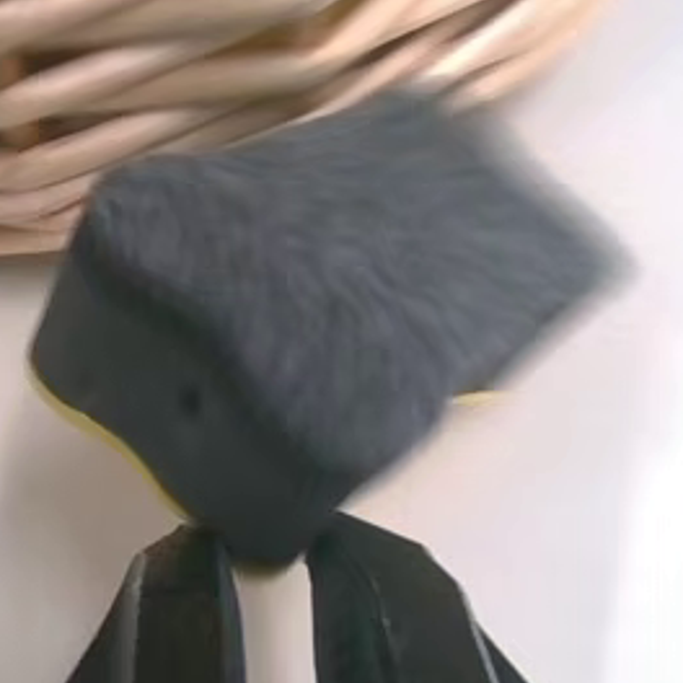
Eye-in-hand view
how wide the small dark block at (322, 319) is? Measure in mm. 34 mm
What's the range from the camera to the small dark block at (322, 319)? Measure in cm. 8.4 cm
